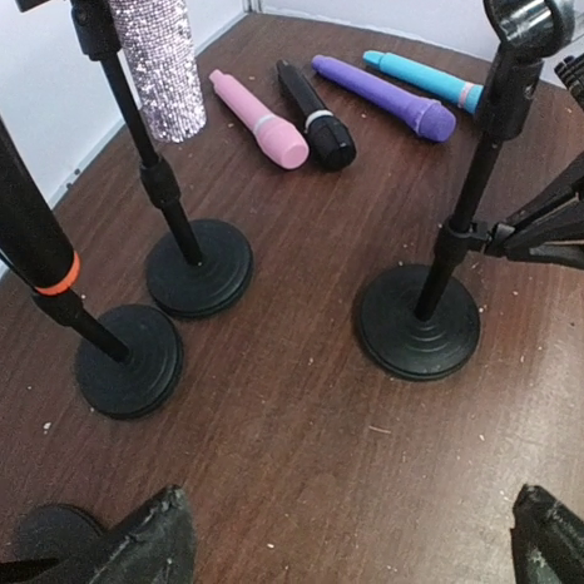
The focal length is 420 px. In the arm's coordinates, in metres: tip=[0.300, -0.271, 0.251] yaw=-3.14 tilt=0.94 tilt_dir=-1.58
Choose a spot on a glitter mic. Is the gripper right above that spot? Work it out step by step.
Glitter mic: pixel (151, 10)
Where the gripper would land: (349, 514)
Gap right in the picture ≈ -0.098 m
Gap up in the picture ≈ 0.195 m
Picture right, in the arm's axes = (cos(yaw), sin(yaw)) = (cos(-3.14), sin(-3.14)) = (-1.000, -0.002)
Picture up, in the arm's axes = (-sin(yaw), cos(yaw)) = (0.002, -1.000)
Move = gap right × picture right + gap up × picture up = -0.098 × (-1.000, -0.002) + 0.195 × (0.002, -1.000) = (0.098, -0.195) m
Target = tip + move = (0.300, -0.271) + (0.098, -0.195) = (0.398, -0.466) m
Distance to move = √(0.098² + (-0.195)²) = 0.218 m
Lined up (within 0.02 m)? 0.218 ≥ 0.02, so no
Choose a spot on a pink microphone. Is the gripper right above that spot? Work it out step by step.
Pink microphone: pixel (281, 142)
Where the gripper would land: (349, 514)
Gap right in the picture ≈ -0.076 m
Gap up in the picture ≈ 0.359 m
Picture right, in the arm's axes = (cos(yaw), sin(yaw)) = (cos(-3.14), sin(-3.14)) = (-1.000, -0.002)
Picture up, in the arm's axes = (-sin(yaw), cos(yaw)) = (0.002, -1.000)
Move = gap right × picture right + gap up × picture up = -0.076 × (-1.000, -0.002) + 0.359 × (0.002, -1.000) = (0.077, -0.359) m
Target = tip + move = (0.300, -0.271) + (0.077, -0.359) = (0.377, -0.630) m
Distance to move = √(0.077² + (-0.359)²) = 0.367 m
Lined up (within 0.02 m)? 0.367 ≥ 0.02, so no
